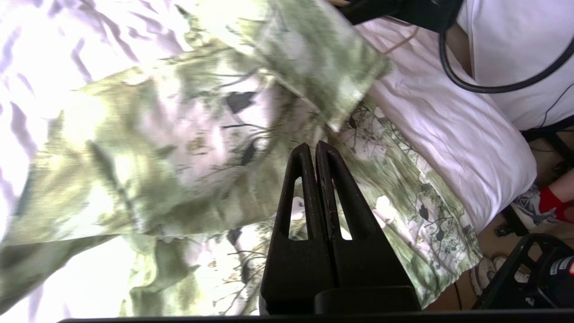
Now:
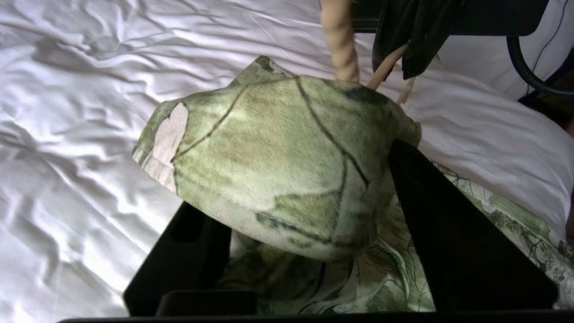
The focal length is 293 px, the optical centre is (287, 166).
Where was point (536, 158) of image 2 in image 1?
[488, 161]
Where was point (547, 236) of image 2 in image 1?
[459, 216]
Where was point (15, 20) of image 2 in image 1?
out of view
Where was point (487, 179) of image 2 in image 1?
[436, 160]
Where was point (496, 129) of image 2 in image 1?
[467, 127]
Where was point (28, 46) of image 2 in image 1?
out of view
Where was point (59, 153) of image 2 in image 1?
[111, 16]
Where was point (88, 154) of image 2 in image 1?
[131, 24]
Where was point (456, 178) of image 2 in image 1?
[409, 149]
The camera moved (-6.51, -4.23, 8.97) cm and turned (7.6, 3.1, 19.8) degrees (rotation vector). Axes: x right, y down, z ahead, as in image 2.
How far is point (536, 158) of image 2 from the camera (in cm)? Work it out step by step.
Match in image 1: (488, 161)
Lens distortion: small
Corrected for the turn = (488, 161) rotated by (-7.6, -3.1, -19.8) degrees = (458, 136)
Parallax in x = 458 - 536 = -78 px
Pixels from centre = 458 - 287 = 171 px
Depth = (focal length × move right - pixels from centre × move ahead) / parallax = (293 × (-6.51) - 171 × 8.97) / (-78) = (-1907.43 - 1533.87) / (-78) = -3441.3 / (-78) = 44.1 cm
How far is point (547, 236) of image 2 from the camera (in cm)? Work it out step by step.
Match in image 1: (459, 216)
Lens distortion: small
Corrected for the turn = (459, 216) rotated by (-7.6, -3.1, -19.8) degrees = (455, 195)
Parallax in x = 455 - 547 = -92 px
Pixels from centre = 455 - 287 = 168 px
Depth = (focal length × move right - pixels from centre × move ahead) / parallax = (293 × (-6.51) - 168 × 8.97) / (-92) = (-1907.43 - 1506.96) / (-92) = -3414.39 / (-92) = 37.1 cm
